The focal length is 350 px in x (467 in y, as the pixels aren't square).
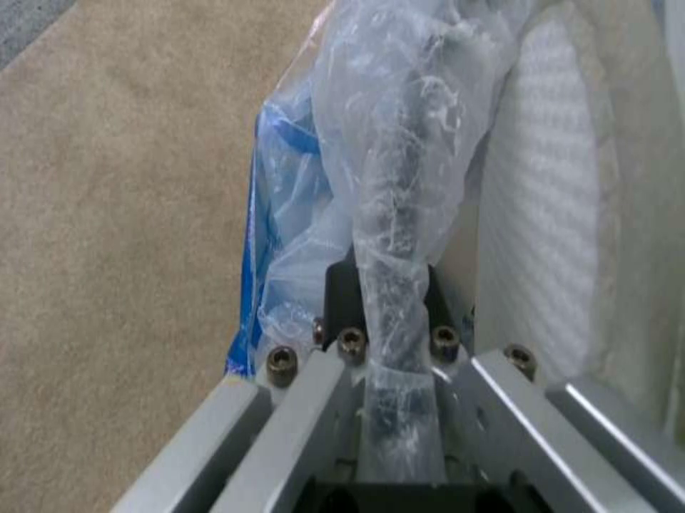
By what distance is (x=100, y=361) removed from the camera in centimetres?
35.4

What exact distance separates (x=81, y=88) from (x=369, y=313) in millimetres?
575

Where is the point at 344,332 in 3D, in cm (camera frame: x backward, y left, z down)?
(-10.4, -0.1, 1.7)

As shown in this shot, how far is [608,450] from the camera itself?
0.070 metres

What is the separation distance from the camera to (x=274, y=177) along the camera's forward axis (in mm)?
185

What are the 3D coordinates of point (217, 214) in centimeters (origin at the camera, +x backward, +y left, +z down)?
(-44.8, 16.0, -4.3)

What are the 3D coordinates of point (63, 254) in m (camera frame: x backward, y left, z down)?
(-0.387, 0.314, -0.003)

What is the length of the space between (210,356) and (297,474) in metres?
0.346

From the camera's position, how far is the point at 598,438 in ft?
0.236

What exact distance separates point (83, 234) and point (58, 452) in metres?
0.182

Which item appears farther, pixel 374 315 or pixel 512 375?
pixel 374 315

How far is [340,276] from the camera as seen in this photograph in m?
0.129

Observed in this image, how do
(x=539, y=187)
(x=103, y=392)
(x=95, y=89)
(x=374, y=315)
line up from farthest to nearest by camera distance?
1. (x=95, y=89)
2. (x=103, y=392)
3. (x=539, y=187)
4. (x=374, y=315)

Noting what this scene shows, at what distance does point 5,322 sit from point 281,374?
0.417m

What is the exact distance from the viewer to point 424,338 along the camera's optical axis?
0.104 meters

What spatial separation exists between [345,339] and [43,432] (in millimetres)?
371

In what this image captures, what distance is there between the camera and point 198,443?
6.8 cm

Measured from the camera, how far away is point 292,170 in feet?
0.603

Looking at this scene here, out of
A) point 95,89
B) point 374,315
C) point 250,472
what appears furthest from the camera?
point 95,89

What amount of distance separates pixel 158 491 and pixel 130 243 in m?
0.413

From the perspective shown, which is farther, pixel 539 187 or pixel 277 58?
pixel 277 58

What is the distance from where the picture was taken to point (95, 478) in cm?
31.8

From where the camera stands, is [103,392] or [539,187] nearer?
[539,187]
